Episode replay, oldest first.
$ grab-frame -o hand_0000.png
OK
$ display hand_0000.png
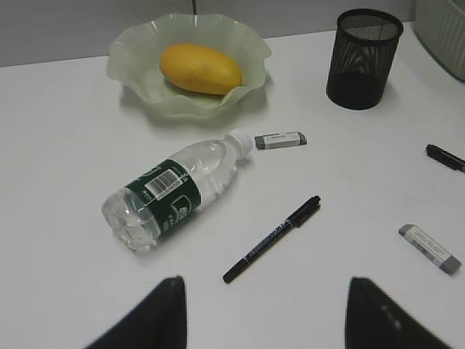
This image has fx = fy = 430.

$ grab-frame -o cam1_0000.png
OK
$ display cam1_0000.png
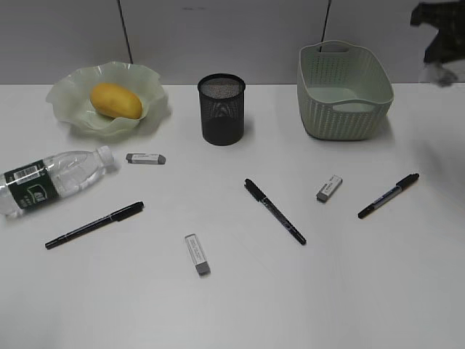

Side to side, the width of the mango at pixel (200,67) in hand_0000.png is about 6.1 cm.
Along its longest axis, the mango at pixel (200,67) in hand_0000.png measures 11.2 cm.
